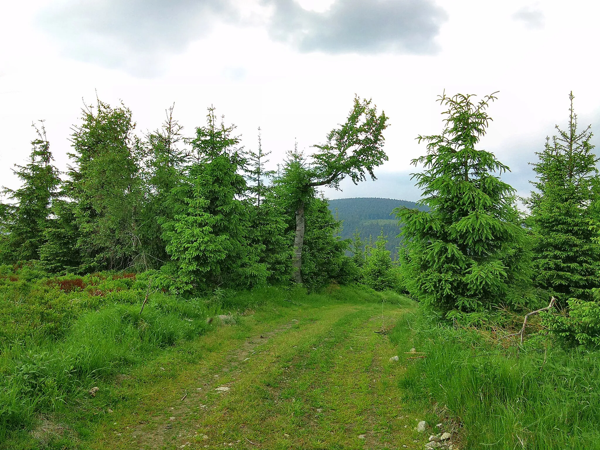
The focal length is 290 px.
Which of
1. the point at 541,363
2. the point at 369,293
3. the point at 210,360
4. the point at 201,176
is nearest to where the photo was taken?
the point at 541,363

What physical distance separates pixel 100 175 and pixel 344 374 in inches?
537

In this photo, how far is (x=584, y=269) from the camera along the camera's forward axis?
10773 mm

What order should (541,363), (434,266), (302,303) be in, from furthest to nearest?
(302,303), (434,266), (541,363)

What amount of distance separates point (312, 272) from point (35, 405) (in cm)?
1811

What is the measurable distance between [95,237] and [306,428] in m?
14.4

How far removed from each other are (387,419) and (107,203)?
535 inches

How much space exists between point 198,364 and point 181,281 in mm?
4791

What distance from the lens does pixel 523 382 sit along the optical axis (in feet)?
13.0

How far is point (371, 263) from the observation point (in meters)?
30.3

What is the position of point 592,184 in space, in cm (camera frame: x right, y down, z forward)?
(1131, -158, 1104)

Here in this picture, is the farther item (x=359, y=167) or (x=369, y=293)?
(x=369, y=293)

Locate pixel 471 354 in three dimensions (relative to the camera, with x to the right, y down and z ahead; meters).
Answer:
(3.00, 2.27, 5.00)

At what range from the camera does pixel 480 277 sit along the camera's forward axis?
7348mm

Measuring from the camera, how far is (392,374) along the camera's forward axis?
5879 millimetres

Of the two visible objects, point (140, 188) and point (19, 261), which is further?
point (19, 261)

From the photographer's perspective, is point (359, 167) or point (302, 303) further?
point (359, 167)

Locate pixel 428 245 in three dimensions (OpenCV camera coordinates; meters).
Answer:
(3.80, 0.60, 8.42)

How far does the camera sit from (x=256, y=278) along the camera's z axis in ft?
42.5

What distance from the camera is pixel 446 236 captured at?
839 cm

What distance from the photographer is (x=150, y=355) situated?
19.9 feet

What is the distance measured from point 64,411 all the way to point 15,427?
1.72 feet

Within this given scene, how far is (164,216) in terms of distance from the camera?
12.1 m
